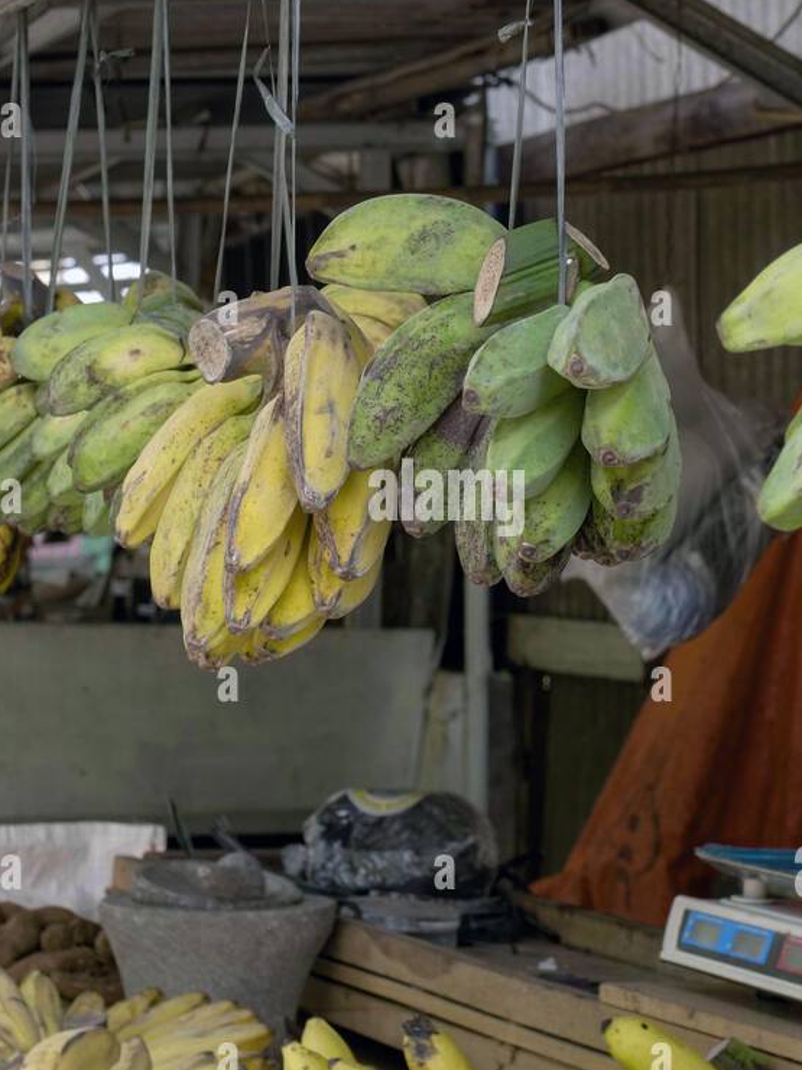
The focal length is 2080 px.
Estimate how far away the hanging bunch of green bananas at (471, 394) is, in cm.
152.2
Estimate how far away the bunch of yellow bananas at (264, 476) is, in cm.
169.9
